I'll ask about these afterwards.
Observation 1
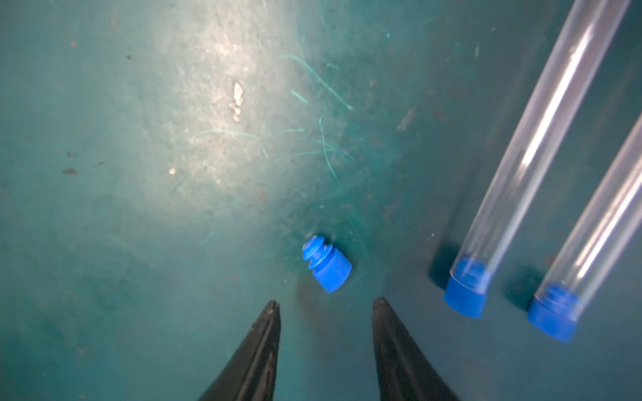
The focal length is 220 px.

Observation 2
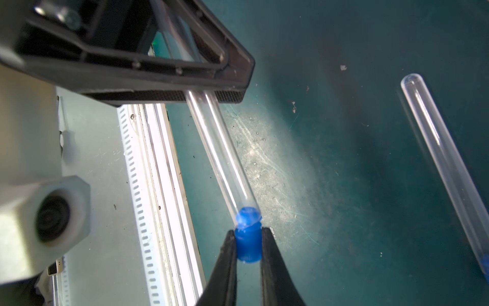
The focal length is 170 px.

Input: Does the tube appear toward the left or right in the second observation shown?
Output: right
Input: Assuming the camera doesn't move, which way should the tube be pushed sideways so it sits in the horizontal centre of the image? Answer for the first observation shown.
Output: left
